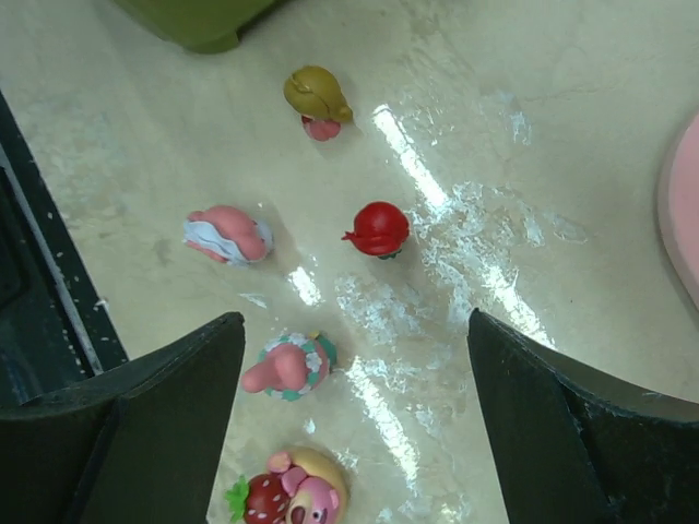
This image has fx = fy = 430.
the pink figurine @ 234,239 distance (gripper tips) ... 15.3 cm
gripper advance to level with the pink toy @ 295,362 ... 3.6 cm
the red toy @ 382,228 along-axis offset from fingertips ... 10.1 cm
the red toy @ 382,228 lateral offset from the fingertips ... right 1.6 cm
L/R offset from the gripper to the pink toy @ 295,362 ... left 3.5 cm
